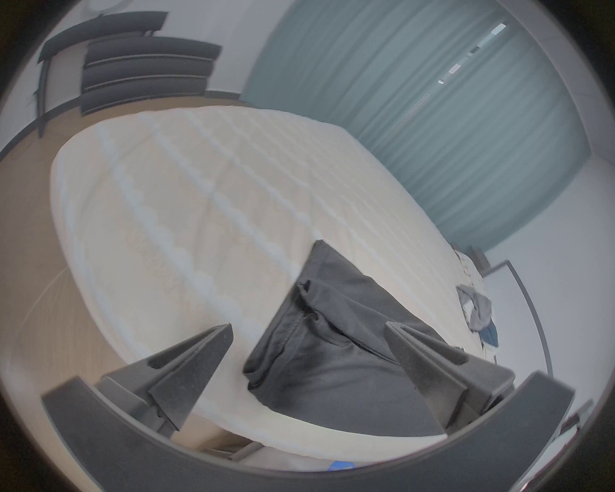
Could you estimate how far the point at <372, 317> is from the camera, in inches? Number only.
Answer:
7.6
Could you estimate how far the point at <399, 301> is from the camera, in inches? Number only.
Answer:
10.8
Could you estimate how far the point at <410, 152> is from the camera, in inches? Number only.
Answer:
47.4
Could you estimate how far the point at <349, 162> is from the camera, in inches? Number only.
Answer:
22.4
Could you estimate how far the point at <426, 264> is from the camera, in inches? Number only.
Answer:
19.1
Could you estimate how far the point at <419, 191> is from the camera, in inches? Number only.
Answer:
52.9
